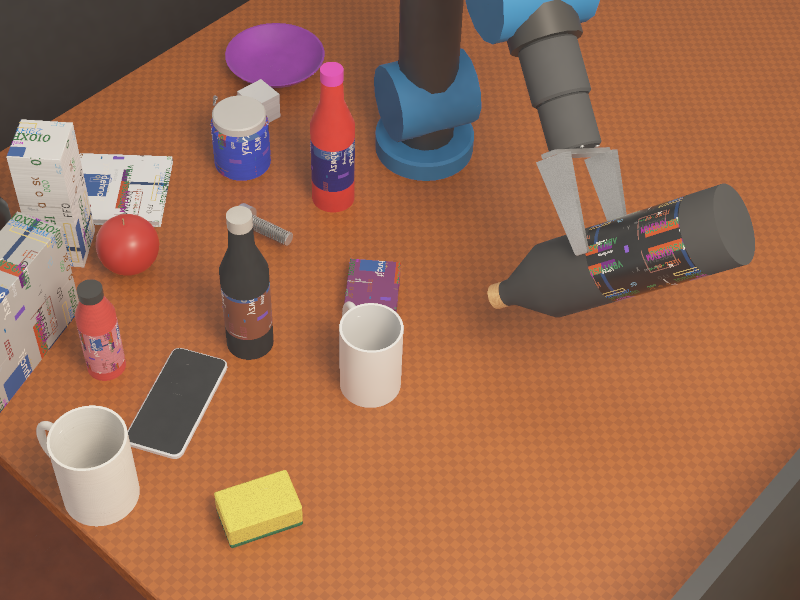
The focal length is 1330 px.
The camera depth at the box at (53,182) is 1.66 m.
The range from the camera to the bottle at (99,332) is 1.59 m.
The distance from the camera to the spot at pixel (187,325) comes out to 1.72 m.
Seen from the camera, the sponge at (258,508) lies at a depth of 1.50 m.
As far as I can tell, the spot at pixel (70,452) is 1.53 m from the camera.
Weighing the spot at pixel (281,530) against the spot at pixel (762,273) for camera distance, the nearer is the spot at pixel (281,530).
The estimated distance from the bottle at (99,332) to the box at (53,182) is 0.21 m.
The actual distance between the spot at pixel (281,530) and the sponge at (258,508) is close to 0.04 m.
